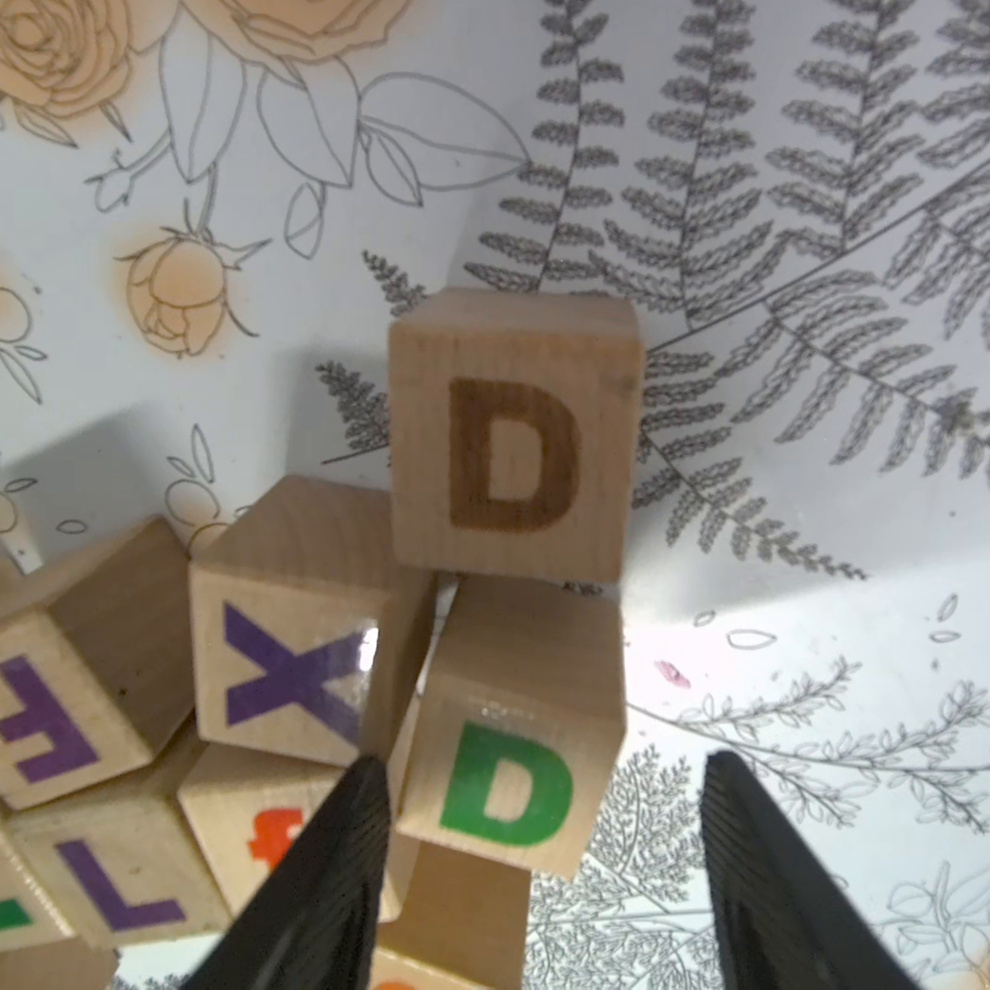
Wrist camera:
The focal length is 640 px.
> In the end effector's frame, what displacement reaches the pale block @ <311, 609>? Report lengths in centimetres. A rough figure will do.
left by 3 cm; up by 3 cm; forward by 0 cm
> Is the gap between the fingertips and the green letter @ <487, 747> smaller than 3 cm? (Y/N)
Y
